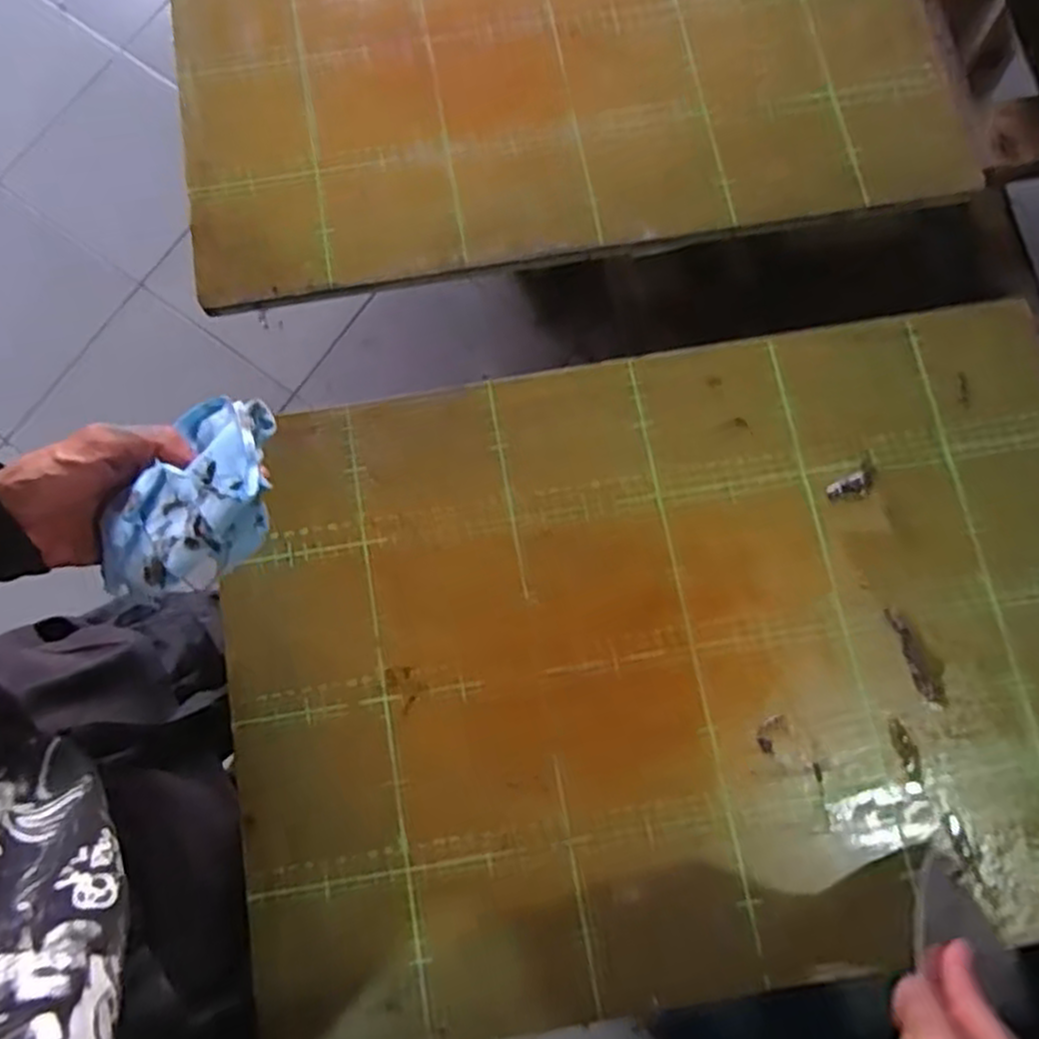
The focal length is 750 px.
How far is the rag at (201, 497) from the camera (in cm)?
41.4
